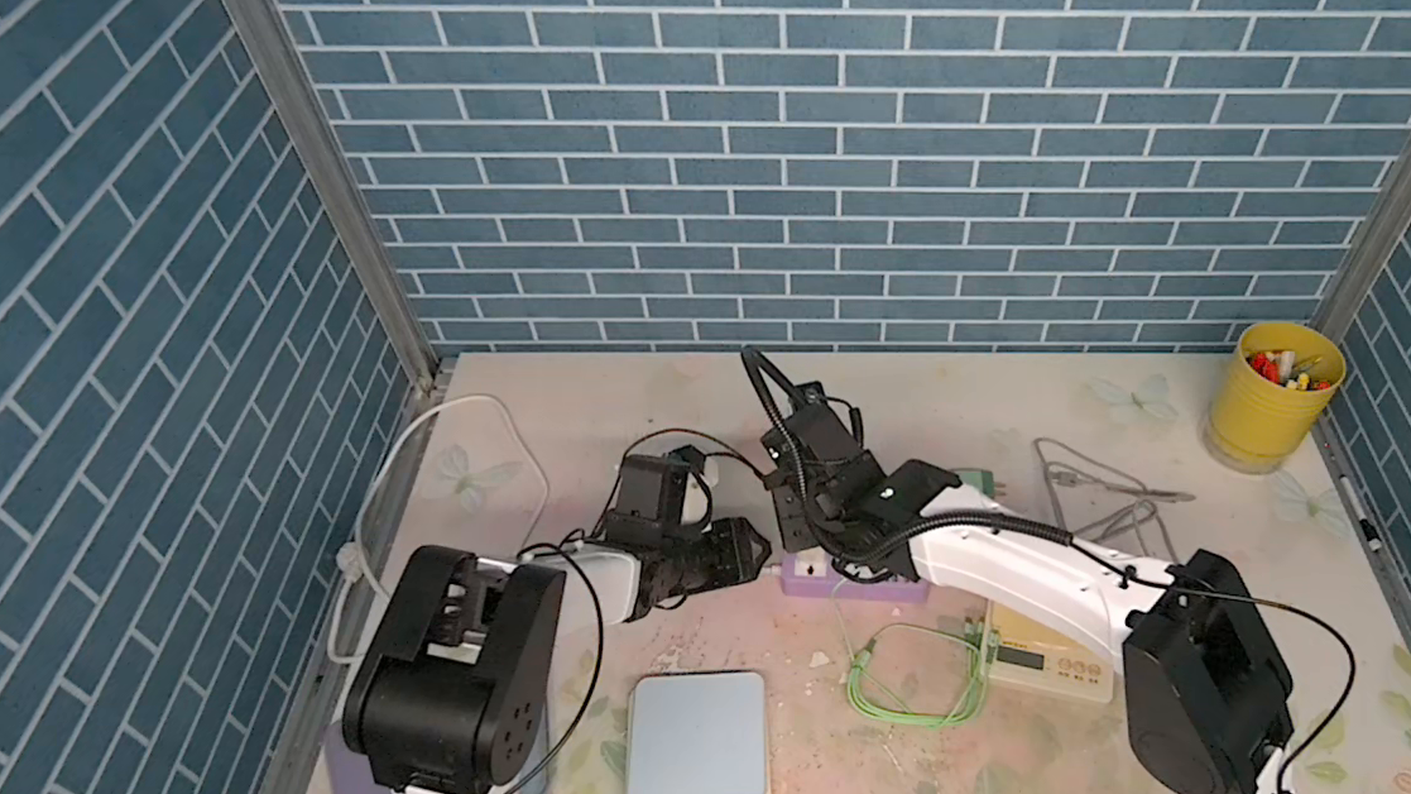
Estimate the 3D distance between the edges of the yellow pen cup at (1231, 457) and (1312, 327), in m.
0.17
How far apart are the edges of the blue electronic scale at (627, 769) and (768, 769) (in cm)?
13.2
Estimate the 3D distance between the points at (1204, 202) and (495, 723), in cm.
95.6
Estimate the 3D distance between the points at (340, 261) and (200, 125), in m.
0.26
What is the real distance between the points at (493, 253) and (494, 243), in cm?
1.3
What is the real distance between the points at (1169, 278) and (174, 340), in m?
1.06
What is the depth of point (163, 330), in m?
0.79
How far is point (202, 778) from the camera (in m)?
0.84
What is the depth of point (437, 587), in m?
0.55
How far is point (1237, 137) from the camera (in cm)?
101.9
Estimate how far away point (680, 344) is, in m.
1.25
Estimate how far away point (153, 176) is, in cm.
78.1
